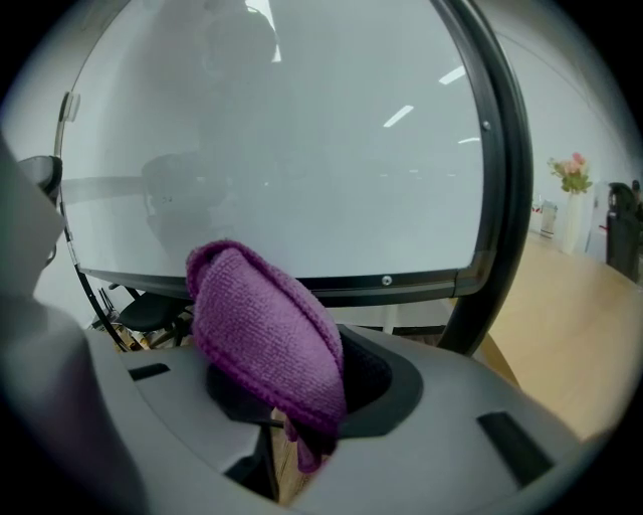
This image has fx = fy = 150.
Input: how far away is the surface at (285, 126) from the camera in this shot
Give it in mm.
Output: Around 233 mm
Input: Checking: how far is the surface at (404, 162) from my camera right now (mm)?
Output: Around 217 mm
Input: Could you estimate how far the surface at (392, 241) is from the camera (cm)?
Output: Around 24.1 cm
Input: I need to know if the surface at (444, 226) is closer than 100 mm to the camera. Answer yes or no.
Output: No
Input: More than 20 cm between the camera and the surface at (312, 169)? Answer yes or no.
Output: Yes
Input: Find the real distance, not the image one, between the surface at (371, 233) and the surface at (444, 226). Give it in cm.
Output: Around 13.8 cm
